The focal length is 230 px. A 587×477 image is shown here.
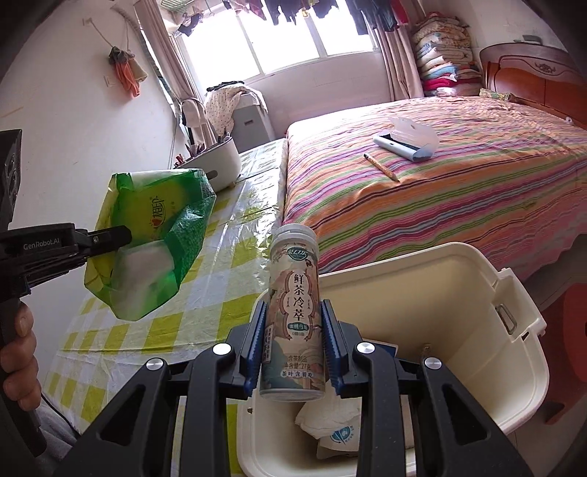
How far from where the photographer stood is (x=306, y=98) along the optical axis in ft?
7.425

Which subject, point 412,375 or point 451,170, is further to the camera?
point 451,170

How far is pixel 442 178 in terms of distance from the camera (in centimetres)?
28.8

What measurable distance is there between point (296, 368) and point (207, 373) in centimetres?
3.7

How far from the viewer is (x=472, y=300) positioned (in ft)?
0.535

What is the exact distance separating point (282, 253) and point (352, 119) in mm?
988

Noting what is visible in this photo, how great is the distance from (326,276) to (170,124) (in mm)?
1772

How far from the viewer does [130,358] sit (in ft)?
0.654

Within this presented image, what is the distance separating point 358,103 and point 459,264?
9.371 feet

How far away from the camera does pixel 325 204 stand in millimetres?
335

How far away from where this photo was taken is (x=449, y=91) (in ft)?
4.741

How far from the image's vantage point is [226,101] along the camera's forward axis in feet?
5.758

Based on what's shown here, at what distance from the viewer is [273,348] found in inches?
3.57

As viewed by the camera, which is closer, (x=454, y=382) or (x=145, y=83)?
(x=454, y=382)

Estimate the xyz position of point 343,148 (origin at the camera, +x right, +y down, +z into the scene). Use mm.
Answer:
(120, -245, 501)

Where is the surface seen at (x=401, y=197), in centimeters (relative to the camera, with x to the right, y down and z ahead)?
(15.7, -7.5, 29.7)

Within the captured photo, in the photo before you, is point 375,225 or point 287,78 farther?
point 287,78

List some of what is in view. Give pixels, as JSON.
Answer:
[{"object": "blue-and-white carton", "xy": [390, 348]}]
